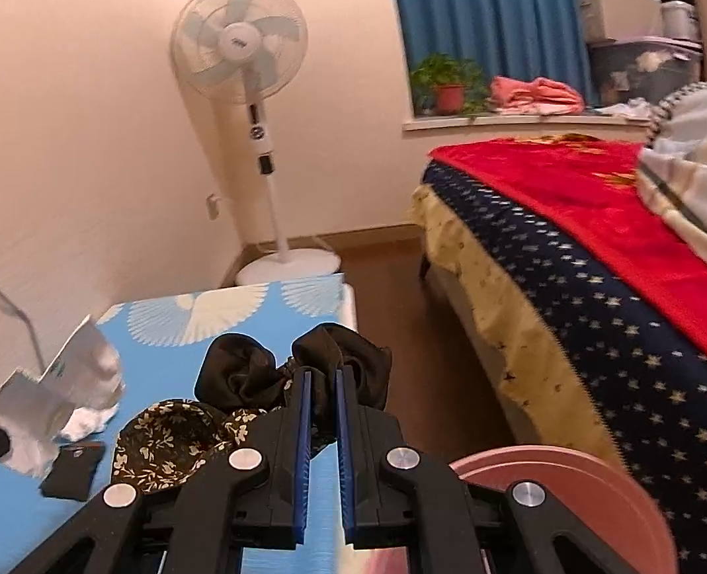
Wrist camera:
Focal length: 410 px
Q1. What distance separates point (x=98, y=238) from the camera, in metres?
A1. The camera is 0.679 m from point (x=98, y=238).

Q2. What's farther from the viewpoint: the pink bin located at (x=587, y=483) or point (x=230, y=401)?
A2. That would be the pink bin located at (x=587, y=483).

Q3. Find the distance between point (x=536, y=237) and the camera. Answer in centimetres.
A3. Somewhere near 48.1 cm.

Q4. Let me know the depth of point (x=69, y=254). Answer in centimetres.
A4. 57.9 cm from the camera.

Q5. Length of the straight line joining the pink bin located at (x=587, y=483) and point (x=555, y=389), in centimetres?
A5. The distance is about 13.3 cm.

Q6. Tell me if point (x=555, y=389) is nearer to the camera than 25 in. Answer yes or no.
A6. Yes

